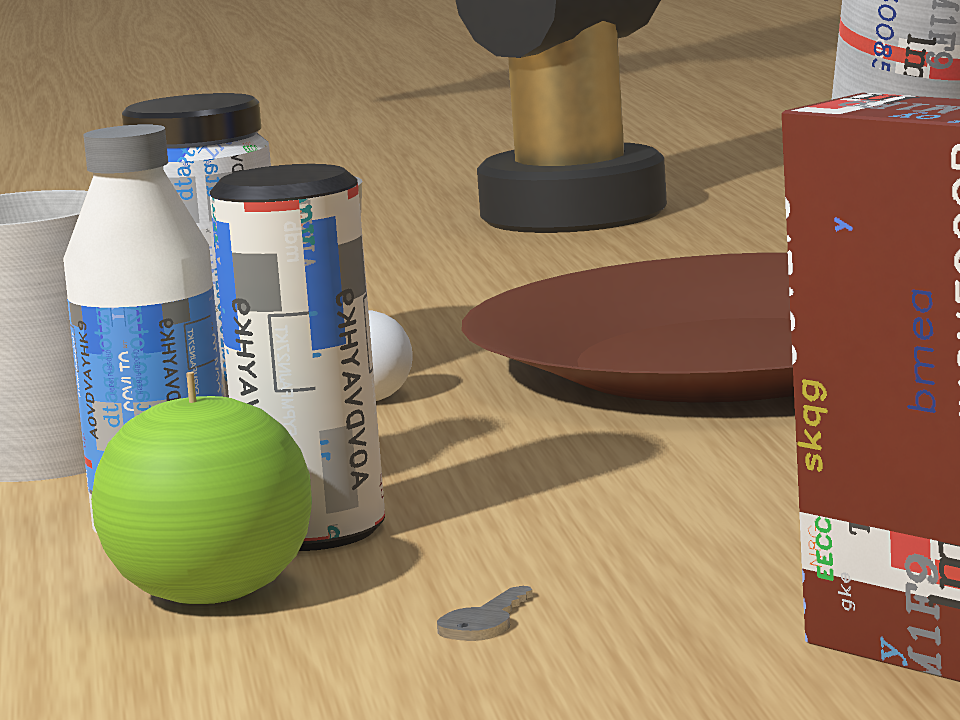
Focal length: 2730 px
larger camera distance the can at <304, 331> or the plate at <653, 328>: The plate.
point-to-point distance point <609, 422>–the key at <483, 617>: 25.4 cm.
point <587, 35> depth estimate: 154.0 cm.
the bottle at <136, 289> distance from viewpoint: 99.2 cm.
